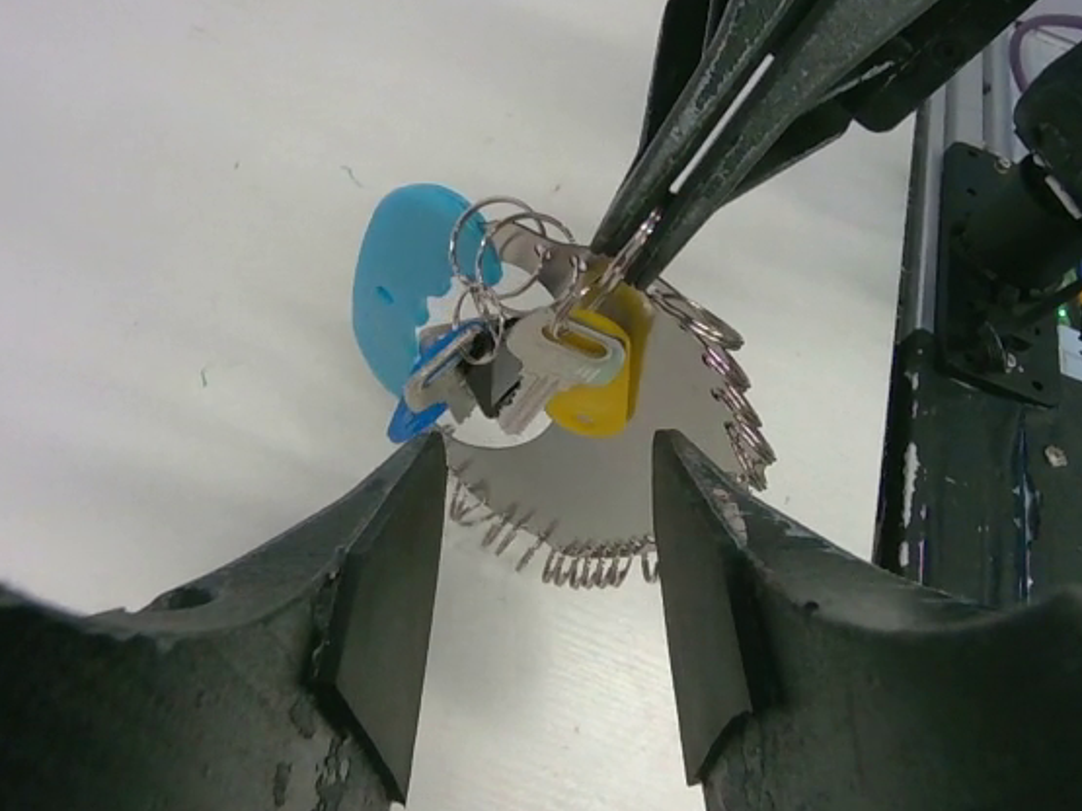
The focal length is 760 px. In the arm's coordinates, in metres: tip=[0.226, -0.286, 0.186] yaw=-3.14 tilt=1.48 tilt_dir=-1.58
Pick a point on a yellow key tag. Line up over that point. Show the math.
Yellow key tag: pixel (587, 408)
Going straight down, the gripper lands at: (480, 650)
Error right in the image ≈ 0.010 m
Error up in the image ≈ 0.015 m
Image right, in the arm's axes = (cos(yaw), sin(yaw)) = (cos(-3.14), sin(-3.14)) = (-1.000, -0.002)
Image up, in the arm's axes = (-sin(yaw), cos(yaw)) = (0.002, -1.000)
Move = error right × image right + error up × image up = 0.010 × (-1.000, -0.002) + 0.015 × (0.002, -1.000) = (-0.010, -0.015) m
Goal = tip + move = (0.226, -0.286) + (-0.010, -0.015) = (0.216, -0.301) m
Distance to move = √((-0.010)² + (-0.015)²) = 0.018 m
Lined up already (within 0.02 m)? 0.018 < 0.02, so yes
